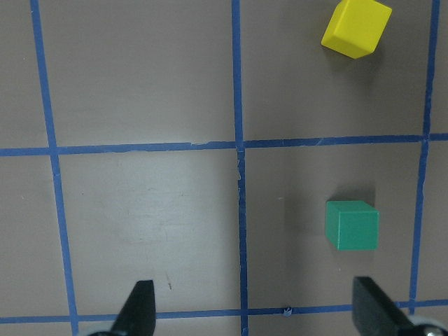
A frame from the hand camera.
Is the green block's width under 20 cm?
yes
